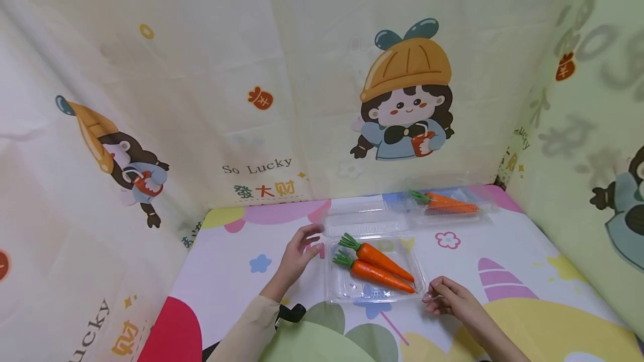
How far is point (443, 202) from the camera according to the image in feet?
2.175

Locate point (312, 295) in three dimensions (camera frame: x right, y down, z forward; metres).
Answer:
(-0.025, 0.304, 0.551)

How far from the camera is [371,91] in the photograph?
0.561m

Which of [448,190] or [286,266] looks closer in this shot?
[286,266]

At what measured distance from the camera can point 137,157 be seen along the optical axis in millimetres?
622

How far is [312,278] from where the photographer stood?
583 millimetres

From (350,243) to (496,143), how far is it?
0.529 metres

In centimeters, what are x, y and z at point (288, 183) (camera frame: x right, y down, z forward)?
(-11.1, 0.9, 74.8)

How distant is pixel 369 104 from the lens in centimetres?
58.4

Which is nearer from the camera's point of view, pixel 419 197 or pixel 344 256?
pixel 344 256

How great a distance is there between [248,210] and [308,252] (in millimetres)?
384

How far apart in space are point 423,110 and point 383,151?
0.514 feet

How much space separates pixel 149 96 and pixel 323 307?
66.7 cm

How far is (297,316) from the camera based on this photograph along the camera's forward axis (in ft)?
1.565

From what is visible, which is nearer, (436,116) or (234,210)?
(436,116)

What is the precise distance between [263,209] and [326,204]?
22.3 cm

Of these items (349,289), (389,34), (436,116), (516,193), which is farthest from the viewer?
(516,193)

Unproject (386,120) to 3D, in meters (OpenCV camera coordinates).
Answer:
(0.166, -0.177, 0.611)

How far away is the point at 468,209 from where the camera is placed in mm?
664

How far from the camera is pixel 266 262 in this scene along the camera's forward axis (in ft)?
2.115

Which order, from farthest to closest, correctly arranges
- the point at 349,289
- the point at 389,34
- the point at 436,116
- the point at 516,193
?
the point at 516,193, the point at 436,116, the point at 349,289, the point at 389,34

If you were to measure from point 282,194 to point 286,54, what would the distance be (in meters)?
0.448

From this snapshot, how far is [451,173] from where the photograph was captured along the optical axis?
716mm
